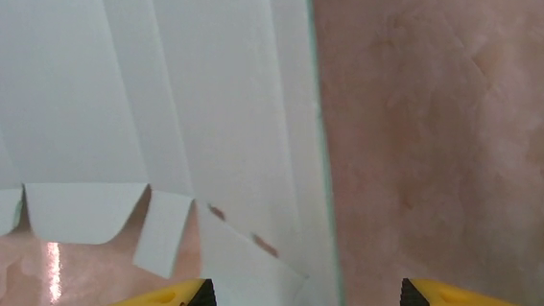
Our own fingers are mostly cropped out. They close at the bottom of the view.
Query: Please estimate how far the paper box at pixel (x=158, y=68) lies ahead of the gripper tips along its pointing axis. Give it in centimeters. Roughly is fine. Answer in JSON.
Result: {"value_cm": 11}
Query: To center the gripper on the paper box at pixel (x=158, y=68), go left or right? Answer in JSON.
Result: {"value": "left"}
